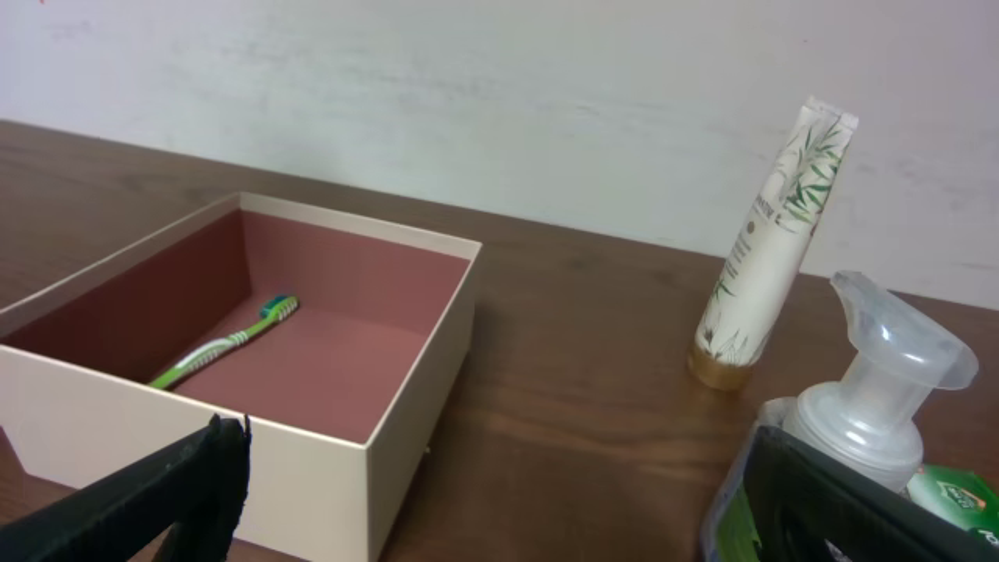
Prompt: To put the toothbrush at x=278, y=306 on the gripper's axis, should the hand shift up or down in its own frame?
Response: down

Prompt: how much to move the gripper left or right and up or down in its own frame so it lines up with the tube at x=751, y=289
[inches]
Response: right: 6.7, down: 2.9

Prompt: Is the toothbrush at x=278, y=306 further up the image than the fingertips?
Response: yes

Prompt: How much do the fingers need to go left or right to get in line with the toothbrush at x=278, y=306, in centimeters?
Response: left: 16.9

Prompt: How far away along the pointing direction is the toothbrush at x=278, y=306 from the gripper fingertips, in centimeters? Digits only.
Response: 27.3

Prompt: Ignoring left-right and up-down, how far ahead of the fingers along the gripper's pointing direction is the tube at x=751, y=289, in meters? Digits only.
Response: 0.232

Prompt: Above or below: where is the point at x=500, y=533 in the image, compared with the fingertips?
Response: below

